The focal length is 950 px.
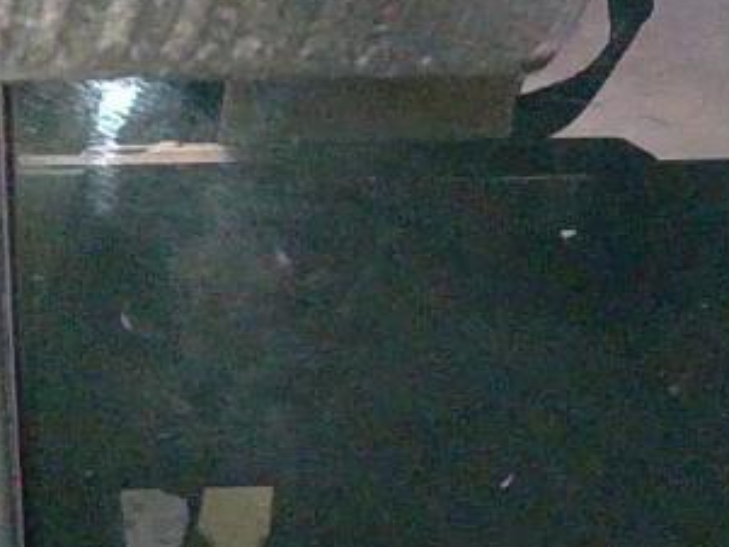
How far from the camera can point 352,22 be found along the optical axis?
5.8 cm

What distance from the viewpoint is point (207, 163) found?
7.1cm

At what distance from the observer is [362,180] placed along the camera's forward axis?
2.87 inches

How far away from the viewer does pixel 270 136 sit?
70 millimetres

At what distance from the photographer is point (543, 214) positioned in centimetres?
7.7

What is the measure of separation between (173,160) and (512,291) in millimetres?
30

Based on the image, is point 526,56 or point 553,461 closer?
point 526,56

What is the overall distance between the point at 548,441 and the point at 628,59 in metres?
0.034

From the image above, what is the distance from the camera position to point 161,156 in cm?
7.0

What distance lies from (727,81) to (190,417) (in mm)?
52

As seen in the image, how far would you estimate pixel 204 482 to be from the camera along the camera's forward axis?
0.267ft

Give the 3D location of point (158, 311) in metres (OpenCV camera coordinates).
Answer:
(-0.016, 0.003, 0.075)

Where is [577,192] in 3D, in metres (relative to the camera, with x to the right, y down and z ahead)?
(0.017, -0.007, 0.077)

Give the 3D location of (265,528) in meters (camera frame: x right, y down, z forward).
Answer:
(-0.009, 0.022, 0.084)

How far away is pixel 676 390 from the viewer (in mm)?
85

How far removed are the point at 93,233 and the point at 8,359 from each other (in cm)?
1.3

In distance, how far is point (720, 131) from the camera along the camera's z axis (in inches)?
3.03
